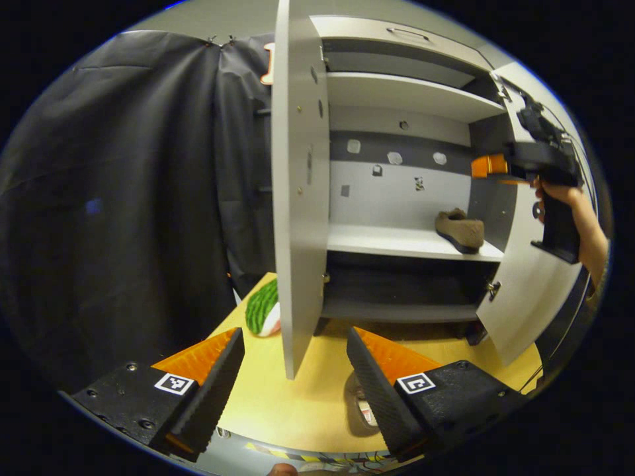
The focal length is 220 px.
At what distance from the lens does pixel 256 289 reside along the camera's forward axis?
31.23 inches

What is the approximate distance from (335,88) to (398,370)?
22.04 inches

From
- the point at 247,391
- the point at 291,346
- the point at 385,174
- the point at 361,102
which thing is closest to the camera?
the point at 291,346

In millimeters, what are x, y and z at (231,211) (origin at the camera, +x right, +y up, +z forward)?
(-324, 117, 744)

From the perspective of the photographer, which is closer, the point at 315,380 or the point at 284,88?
the point at 284,88

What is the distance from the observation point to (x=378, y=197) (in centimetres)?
61.1

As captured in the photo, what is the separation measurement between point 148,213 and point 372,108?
0.723m

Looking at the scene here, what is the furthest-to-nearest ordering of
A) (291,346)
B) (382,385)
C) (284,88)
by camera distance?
(291,346), (284,88), (382,385)

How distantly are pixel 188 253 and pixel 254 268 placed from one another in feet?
0.993

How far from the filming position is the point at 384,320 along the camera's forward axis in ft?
1.455

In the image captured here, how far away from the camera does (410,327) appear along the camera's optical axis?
54.4cm

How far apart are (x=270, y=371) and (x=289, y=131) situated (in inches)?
20.82

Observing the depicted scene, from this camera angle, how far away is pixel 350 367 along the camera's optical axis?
16.45 inches

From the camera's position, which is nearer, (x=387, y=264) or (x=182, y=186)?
(x=182, y=186)

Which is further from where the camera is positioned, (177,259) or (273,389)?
(177,259)

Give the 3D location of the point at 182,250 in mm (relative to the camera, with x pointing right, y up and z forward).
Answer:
(-427, -44, 575)

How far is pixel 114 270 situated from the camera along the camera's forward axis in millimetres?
333

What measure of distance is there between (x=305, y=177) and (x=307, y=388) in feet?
1.550

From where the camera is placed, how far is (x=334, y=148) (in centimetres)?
57.2

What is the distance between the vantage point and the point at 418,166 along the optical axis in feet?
1.808

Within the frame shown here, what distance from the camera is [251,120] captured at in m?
0.632

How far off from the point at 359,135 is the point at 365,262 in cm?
45.5

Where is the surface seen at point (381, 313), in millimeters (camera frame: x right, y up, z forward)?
(158, -203, 460)
